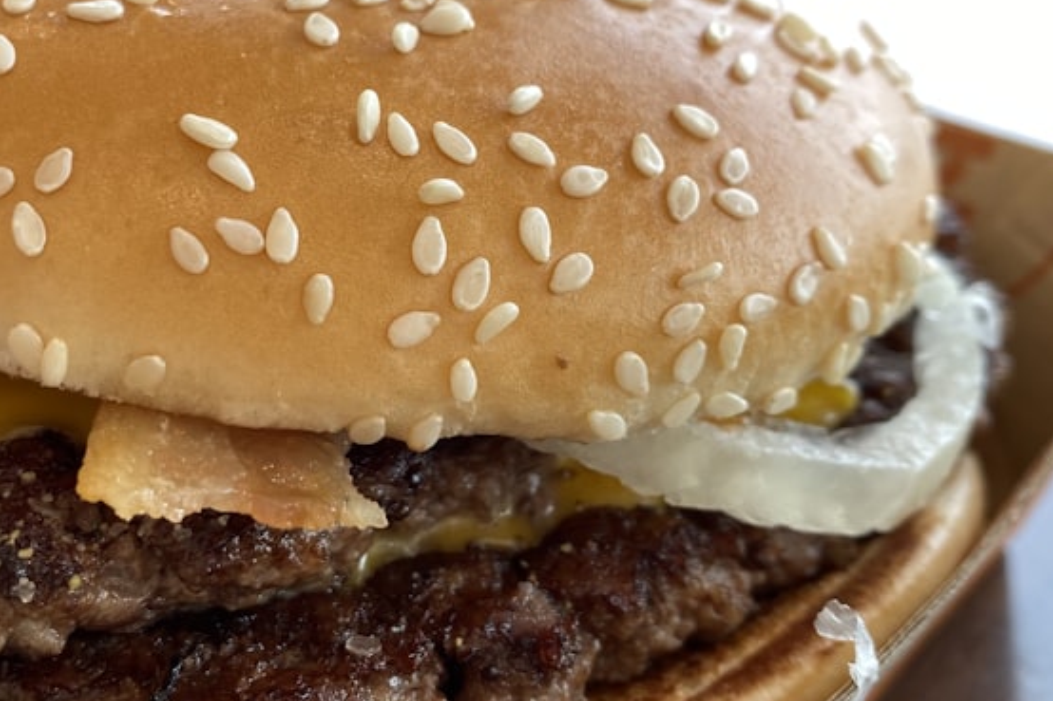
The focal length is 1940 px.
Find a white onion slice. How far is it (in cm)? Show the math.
Pixel: (818, 454)
Opposite edges: (643, 492), (985, 378)
Span in pixels = √((985 − 643)² + (492 − 378)²) = 360 px
Actual span ≈ 3.3 cm
Distance = focal length × actual span / span in pixels = 1940 × 3.3 / 360 = 17.8 cm
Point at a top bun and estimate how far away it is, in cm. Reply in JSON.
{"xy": [308, 120], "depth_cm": 15.3}
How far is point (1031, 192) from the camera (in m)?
0.231
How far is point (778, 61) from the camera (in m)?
0.173
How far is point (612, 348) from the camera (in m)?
0.153
